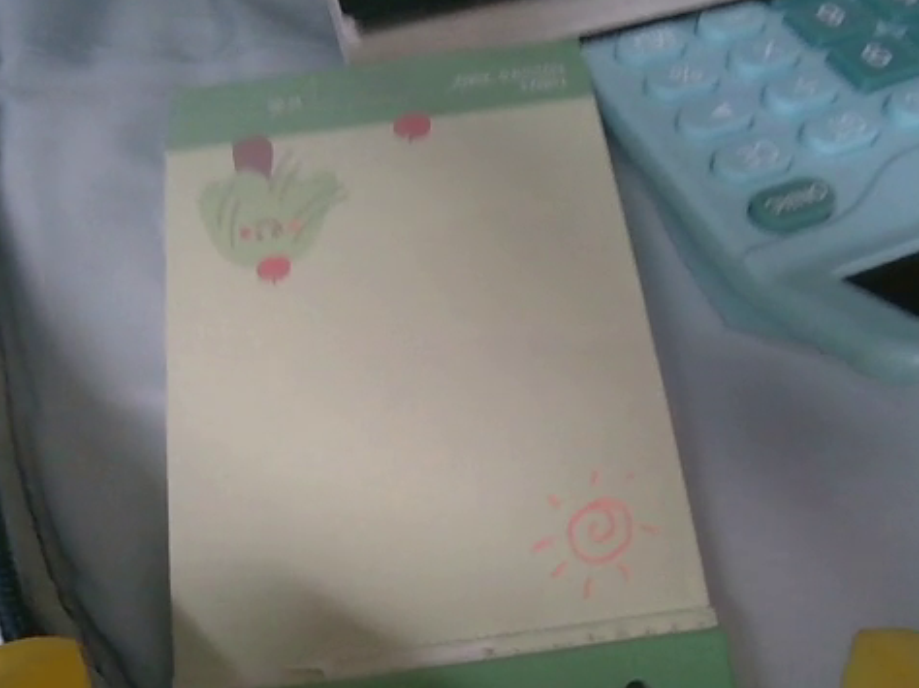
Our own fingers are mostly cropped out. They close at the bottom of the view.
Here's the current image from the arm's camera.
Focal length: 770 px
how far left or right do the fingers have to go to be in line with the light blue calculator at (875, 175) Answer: Right 86 millimetres
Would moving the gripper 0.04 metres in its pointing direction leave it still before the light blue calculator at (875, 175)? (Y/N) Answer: Y
